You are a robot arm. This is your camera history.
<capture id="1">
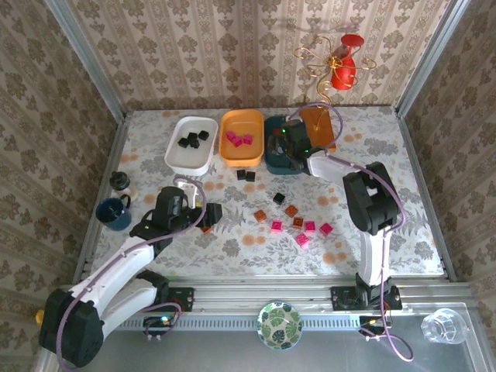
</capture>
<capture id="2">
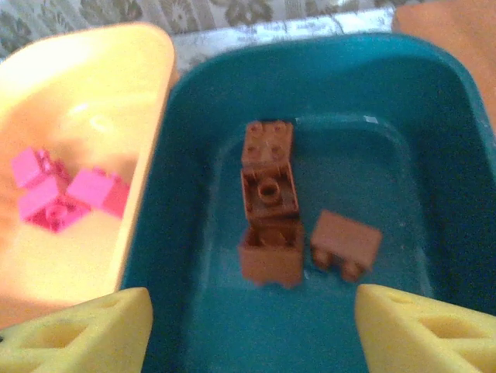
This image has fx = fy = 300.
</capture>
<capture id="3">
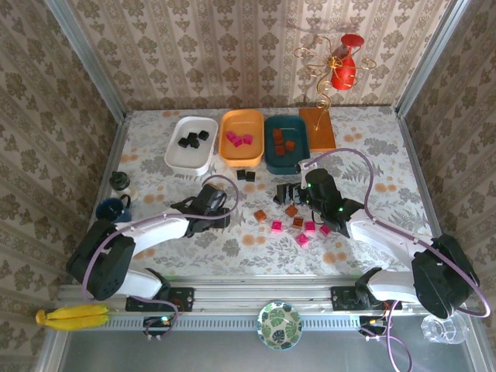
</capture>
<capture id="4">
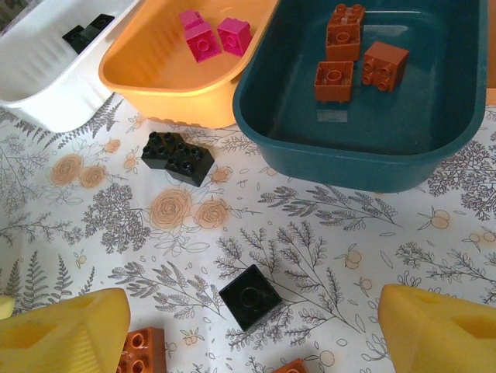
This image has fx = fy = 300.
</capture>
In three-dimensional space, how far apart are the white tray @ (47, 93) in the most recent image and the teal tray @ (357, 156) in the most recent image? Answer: 301 mm
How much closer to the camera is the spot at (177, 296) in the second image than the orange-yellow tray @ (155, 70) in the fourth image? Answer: 186 mm
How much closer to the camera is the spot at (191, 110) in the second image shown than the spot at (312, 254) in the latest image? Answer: 33 mm
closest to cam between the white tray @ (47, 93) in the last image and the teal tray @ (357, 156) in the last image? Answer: the teal tray
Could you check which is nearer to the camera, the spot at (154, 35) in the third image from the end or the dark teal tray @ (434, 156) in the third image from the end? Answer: the dark teal tray @ (434, 156) in the third image from the end
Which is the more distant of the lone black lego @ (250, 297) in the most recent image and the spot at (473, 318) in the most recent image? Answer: the lone black lego @ (250, 297) in the most recent image
